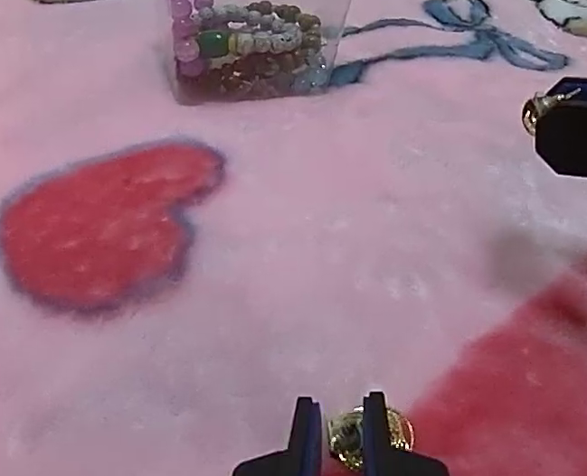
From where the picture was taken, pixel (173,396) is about 0.12 m away.
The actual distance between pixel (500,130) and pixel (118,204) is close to 0.16 m.
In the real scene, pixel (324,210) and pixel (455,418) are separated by 0.08 m, point to point.
